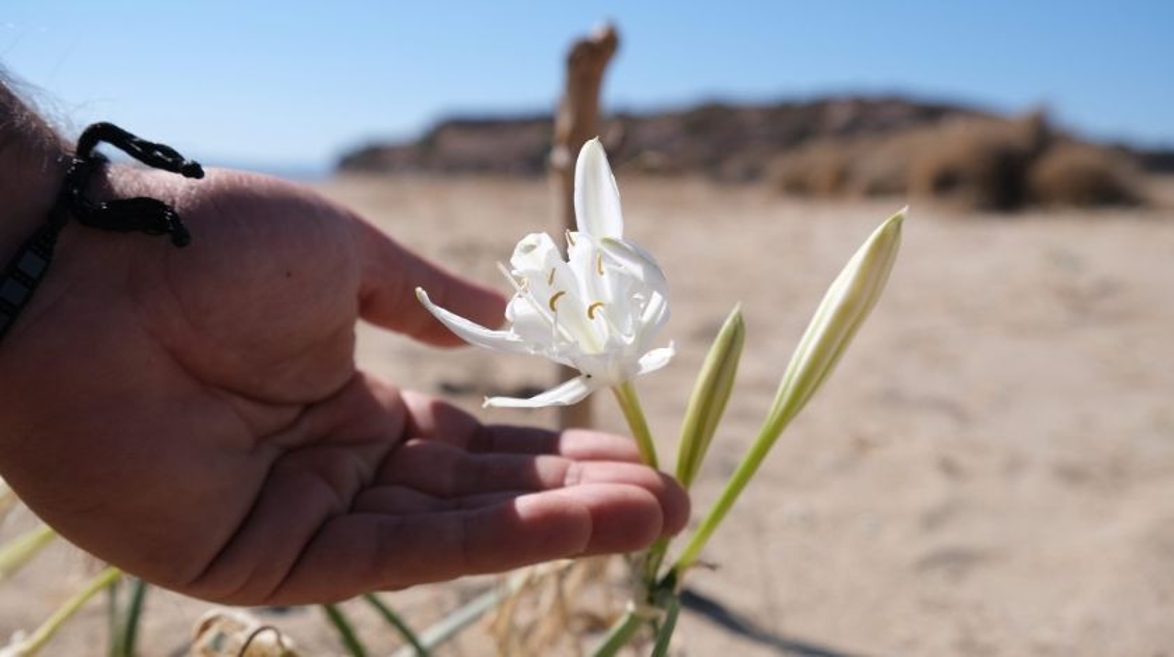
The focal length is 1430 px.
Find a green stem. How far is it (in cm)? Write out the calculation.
Location: (724, 502)
Edge pixels: (677, 575), (770, 422)
Size in pixels = √((770 − 677)² + (575 − 422)²) = 179 px
Physical size ≈ 4.8 cm
Depth = focal length × physical size ÷ size in pixels = 1430 × 4.8 ÷ 179 = 38.3 cm
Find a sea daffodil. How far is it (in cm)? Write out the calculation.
Location: (579, 298)
Edge pixels: (542, 404), (598, 141)
Size in pixels = √((598 − 542)² + (404 − 141)²) = 269 px
Physical size ≈ 6.9 cm
Depth = focal length × physical size ÷ size in pixels = 1430 × 6.9 ÷ 269 = 36.7 cm
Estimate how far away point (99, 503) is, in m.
0.374
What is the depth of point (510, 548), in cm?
37.5
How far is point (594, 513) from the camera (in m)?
0.376
